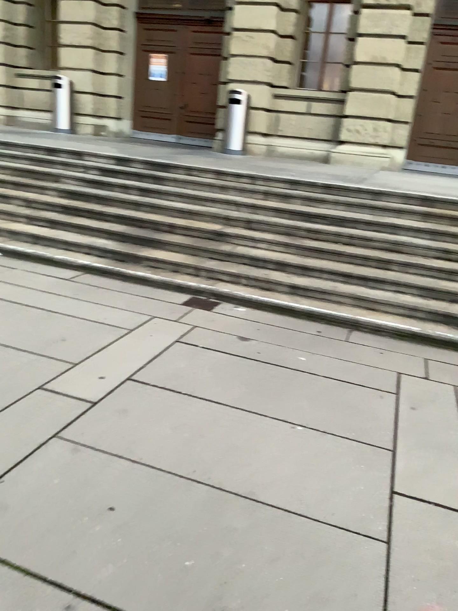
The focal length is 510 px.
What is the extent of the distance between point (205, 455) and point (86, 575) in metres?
0.89

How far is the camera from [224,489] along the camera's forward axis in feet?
7.76

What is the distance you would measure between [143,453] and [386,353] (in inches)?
96.4

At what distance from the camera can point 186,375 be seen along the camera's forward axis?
3.47 metres

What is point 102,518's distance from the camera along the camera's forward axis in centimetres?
211

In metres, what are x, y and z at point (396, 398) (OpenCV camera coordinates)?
(1.14, 0.68, 3.45)

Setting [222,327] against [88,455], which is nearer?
[88,455]

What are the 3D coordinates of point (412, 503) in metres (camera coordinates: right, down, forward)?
(0.87, 0.97, 2.39)

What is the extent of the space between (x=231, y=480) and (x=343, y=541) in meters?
0.59

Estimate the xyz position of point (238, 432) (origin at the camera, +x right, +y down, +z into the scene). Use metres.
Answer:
(0.06, 0.75, 2.86)

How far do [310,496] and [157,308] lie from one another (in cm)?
267

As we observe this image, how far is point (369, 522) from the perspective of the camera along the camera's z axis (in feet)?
7.35

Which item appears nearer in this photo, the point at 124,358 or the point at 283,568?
the point at 283,568

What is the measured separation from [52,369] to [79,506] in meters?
1.33

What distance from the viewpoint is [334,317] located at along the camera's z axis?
4836mm

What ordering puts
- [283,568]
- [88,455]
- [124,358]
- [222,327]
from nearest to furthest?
[283,568] → [88,455] → [124,358] → [222,327]

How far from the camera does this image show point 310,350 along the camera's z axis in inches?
162

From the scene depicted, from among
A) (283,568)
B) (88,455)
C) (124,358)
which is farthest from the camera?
(124,358)

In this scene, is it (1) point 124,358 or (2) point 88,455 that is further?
(1) point 124,358

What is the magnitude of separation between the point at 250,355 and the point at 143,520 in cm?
191

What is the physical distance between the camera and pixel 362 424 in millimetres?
3055

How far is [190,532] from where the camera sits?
2.09m

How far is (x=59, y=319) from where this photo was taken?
4.15 meters
